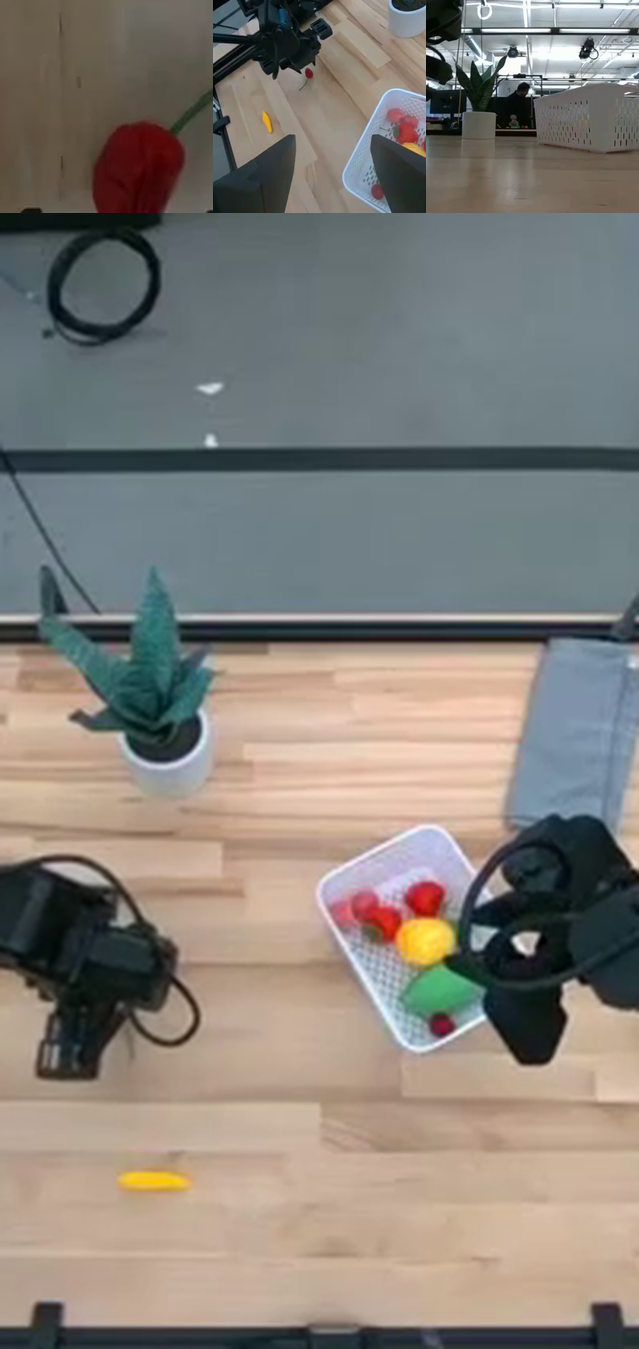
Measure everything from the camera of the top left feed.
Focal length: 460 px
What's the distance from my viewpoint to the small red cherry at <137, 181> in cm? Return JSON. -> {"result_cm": 10.9}
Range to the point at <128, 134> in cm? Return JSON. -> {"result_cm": 11.6}
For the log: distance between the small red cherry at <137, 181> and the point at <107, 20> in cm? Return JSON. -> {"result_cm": 4.0}
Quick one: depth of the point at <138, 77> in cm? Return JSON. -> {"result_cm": 11.9}
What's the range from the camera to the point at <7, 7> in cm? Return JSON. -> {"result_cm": 11.3}
